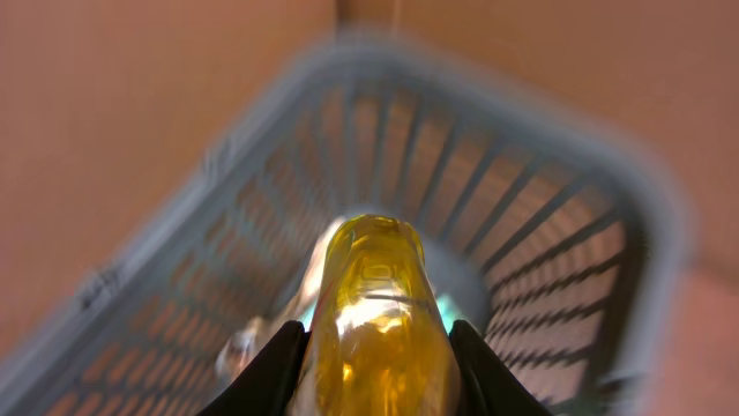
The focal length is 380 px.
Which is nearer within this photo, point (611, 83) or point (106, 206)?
point (106, 206)

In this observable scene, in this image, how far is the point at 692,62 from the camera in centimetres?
34.9

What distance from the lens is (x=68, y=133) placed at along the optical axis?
297 millimetres

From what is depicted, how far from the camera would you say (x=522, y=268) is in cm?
38.8

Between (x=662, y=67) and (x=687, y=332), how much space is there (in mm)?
353

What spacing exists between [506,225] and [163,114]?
0.36 metres

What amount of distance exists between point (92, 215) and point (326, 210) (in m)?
0.23

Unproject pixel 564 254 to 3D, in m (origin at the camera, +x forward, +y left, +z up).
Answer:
(0.323, -0.167, -0.040)

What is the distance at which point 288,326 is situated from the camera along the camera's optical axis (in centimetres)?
8.9

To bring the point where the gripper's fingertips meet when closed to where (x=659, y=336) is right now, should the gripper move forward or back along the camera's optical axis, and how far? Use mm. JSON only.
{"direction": "forward", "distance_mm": 114}

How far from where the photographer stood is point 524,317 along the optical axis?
13.92 inches

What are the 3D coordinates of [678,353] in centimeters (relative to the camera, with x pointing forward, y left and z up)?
(48.0, -39.8, -18.6)

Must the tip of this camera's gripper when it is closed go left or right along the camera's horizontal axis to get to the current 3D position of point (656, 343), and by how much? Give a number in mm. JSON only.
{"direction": "right", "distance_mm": 160}

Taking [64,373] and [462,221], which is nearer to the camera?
[64,373]

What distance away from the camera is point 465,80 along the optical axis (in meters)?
0.29

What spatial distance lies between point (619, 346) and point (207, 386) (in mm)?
377

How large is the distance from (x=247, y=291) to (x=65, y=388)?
166 millimetres

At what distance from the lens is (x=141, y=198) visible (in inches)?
15.24

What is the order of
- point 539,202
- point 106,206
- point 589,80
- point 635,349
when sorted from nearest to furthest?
point 635,349, point 539,202, point 106,206, point 589,80

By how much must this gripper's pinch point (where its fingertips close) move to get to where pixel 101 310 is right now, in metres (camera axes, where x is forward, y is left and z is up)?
(0.130, 0.162, -0.028)

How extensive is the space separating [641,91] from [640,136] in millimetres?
63

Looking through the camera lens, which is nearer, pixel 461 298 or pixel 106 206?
pixel 106 206

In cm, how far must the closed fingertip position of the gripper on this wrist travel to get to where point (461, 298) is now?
39.4

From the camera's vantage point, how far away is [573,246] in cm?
31.2

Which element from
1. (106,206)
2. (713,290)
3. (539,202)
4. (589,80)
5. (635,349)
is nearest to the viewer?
(635,349)

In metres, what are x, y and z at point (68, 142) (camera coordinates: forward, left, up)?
(0.300, 0.244, 0.053)

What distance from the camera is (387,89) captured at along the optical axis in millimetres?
325
